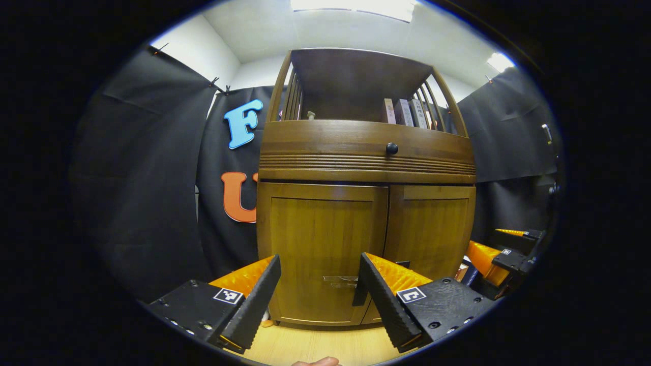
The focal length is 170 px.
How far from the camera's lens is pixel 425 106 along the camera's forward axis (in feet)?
1.83

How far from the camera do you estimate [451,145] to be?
308 millimetres

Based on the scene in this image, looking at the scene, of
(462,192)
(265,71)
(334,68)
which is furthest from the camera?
(265,71)

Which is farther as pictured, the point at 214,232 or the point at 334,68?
the point at 214,232

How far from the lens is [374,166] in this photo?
0.31 metres

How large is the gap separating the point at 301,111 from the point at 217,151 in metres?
0.53

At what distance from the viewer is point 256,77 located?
107.8 centimetres

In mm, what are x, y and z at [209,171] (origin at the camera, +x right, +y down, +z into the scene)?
(-620, -87, 726)

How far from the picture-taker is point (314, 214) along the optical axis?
0.31 metres

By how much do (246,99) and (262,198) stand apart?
2.967 feet

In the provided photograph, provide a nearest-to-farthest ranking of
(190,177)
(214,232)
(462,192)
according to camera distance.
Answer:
(462,192)
(190,177)
(214,232)

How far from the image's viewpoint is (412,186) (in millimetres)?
304

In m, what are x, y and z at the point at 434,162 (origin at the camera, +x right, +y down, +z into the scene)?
(0.251, -0.058, 0.307)

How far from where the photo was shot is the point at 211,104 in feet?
2.25

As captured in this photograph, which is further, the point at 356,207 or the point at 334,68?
the point at 334,68

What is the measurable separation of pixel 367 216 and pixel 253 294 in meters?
0.27

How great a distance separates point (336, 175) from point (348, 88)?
61.0 centimetres

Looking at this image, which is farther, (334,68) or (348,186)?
(334,68)

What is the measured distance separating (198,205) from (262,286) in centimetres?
91.2

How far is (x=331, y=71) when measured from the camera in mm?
530

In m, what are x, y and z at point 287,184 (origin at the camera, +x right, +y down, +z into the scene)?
(-0.071, -0.001, 0.309)

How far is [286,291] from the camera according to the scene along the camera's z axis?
1.016 feet

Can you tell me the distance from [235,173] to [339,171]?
67.5 cm
